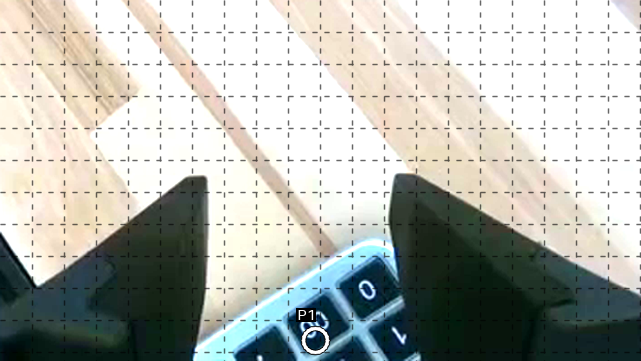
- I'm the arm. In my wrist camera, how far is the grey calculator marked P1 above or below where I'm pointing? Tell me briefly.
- 8.8 centimetres down relative to the gripper axis.
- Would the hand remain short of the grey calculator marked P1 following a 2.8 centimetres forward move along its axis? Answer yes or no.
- Yes
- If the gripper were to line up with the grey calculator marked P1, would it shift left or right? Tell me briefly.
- Hmm, right.
